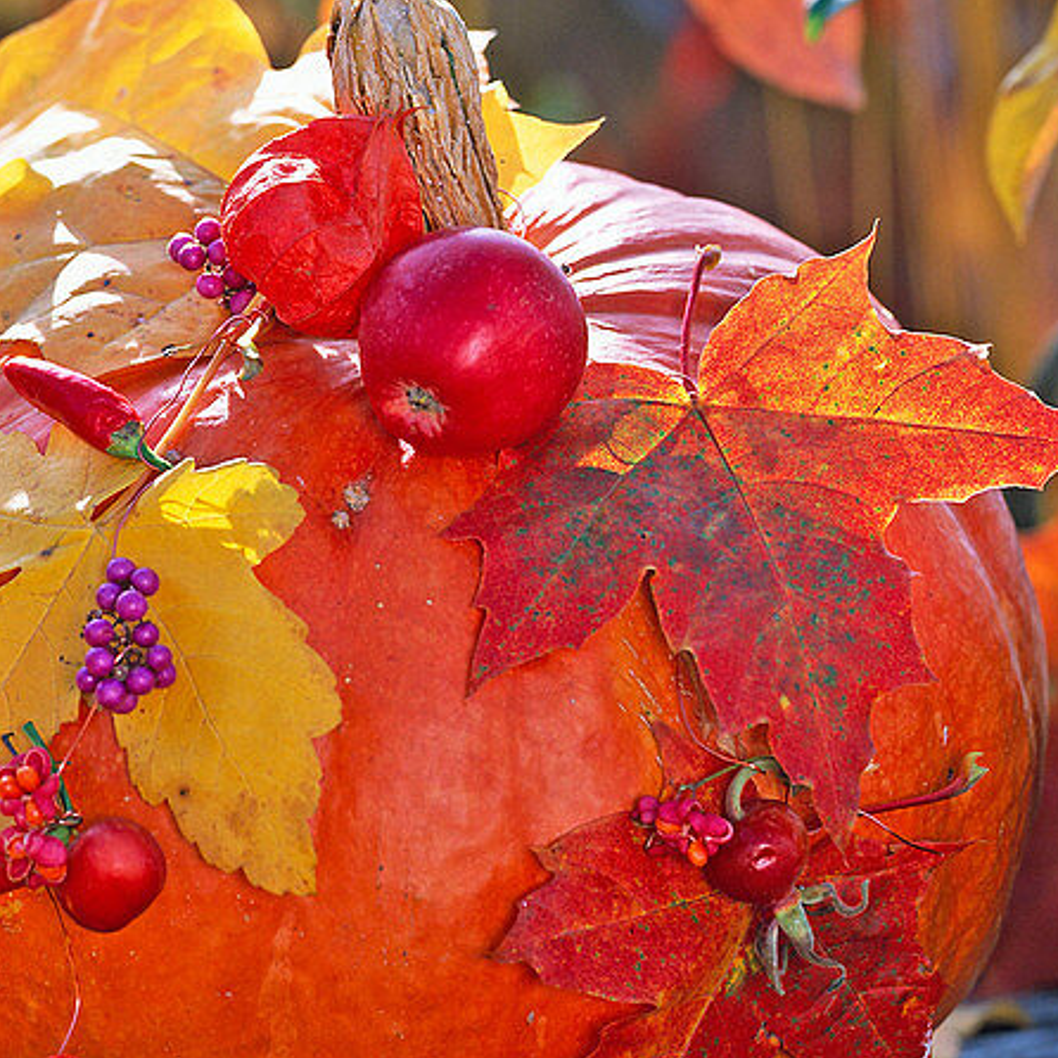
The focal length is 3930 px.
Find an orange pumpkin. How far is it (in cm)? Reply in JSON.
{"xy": [411, 812], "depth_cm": 82.7}
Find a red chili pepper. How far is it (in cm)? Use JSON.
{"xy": [84, 409], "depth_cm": 81.5}
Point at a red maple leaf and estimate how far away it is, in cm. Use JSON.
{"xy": [762, 508], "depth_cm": 82.8}
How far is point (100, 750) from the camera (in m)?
0.827
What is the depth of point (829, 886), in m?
0.844
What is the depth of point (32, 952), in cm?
84.1
